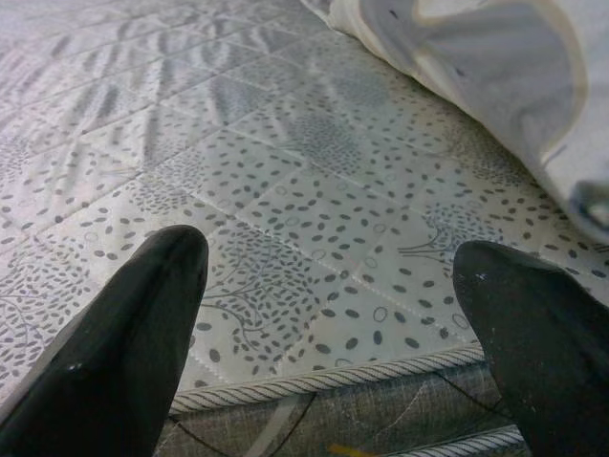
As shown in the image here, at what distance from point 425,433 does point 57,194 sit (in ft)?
1.046

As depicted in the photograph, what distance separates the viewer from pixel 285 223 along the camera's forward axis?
29.1cm

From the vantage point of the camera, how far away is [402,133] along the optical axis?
1.313 feet

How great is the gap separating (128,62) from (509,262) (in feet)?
1.811

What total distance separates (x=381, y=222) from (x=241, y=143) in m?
0.160

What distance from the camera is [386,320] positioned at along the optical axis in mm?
232

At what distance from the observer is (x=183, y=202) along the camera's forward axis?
1.002ft

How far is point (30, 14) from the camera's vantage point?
640mm

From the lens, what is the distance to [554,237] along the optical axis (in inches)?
11.52

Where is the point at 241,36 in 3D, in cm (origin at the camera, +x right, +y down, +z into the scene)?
(-9.6, -29.2, 58.7)

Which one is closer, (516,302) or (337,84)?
(516,302)

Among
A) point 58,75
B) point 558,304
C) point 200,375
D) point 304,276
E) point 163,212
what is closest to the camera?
point 558,304

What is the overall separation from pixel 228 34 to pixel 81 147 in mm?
334

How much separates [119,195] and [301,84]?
265 millimetres

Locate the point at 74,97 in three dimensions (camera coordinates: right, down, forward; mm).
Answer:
(-257, -146, 431)

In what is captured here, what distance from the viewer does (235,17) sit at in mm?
656

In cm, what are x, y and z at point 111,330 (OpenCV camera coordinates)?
(-3.0, 1.6, 6.1)

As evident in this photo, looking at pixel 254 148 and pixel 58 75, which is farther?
pixel 58 75

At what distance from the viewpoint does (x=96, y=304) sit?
68 mm

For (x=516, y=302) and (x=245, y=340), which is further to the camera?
(x=245, y=340)

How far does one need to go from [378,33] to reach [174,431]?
477mm

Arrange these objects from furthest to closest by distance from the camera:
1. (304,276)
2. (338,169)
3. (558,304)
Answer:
(338,169) > (304,276) > (558,304)

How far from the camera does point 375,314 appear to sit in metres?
0.235
